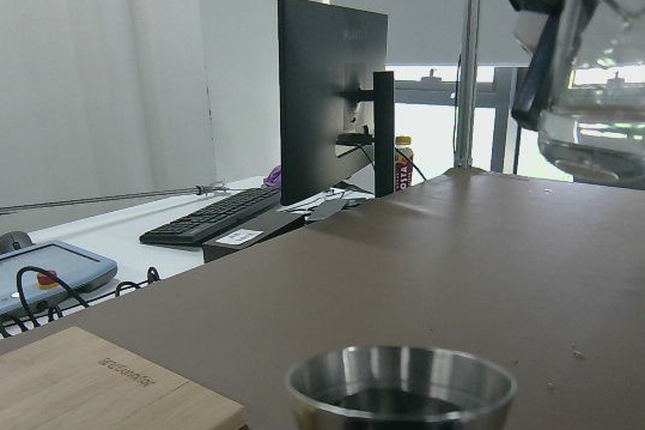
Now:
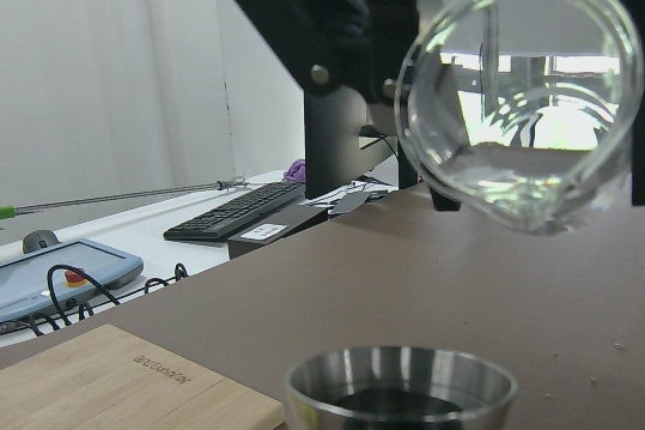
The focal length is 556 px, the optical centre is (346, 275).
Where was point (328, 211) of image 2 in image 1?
[305, 217]
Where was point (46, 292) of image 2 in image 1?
[15, 294]
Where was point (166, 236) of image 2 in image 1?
[142, 240]
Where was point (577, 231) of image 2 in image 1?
[545, 242]
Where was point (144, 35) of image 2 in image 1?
[126, 38]
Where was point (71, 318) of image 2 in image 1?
[40, 320]
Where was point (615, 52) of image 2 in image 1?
moved
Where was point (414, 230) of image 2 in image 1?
[387, 238]
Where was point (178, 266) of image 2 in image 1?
[151, 270]
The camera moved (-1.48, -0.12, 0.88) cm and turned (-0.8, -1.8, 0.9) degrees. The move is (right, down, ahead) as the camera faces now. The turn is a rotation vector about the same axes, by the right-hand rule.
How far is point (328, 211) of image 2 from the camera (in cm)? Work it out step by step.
Match in image 1: (305, 217)
Lens distortion: small
Without the rotation = (305, 217) rotated by (0.8, 1.8, -0.9) degrees = (322, 210)
Shift in x = 322 - 328 = -6 px, too small to triangulate
Depth ≈ 114.9 cm
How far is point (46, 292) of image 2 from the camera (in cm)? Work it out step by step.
Match in image 1: (15, 294)
Lens distortion: small
Without the rotation = (15, 294) rotated by (0.8, 1.8, -0.9) degrees = (39, 291)
Shift in x = 39 - 46 = -7 px, too small to triangulate
Depth ≈ 85.6 cm
